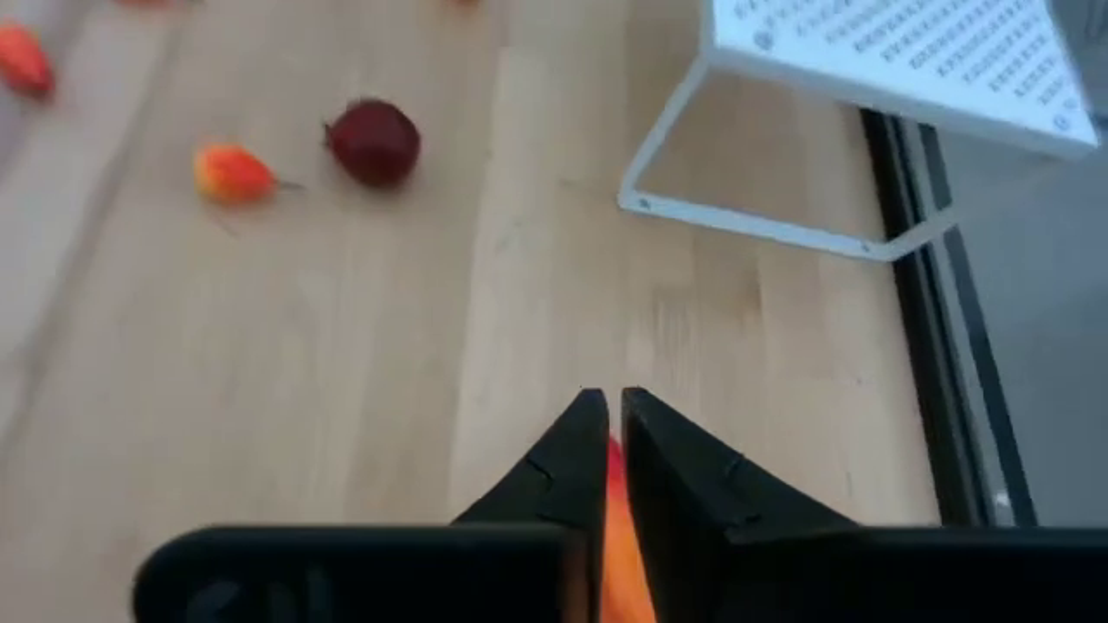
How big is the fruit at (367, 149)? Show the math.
True size ≈ 4.3 cm
Endpoints: (347, 170), (404, 114)
Apparent size = √((404 − 347)² + (170 − 114)²) = 80 px
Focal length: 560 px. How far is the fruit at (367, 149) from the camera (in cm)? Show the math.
Depth = focal length × true size ÷ apparent size = 560 × 4.3 ÷ 80 = 30.1 cm
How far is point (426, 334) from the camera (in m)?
0.303
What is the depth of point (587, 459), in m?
0.074
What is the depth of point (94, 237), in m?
0.277
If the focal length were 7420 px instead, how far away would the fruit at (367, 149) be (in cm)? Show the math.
Depth = focal length × true size ÷ apparent size = 7420 × 4.3 ÷ 80 = 398.8 cm
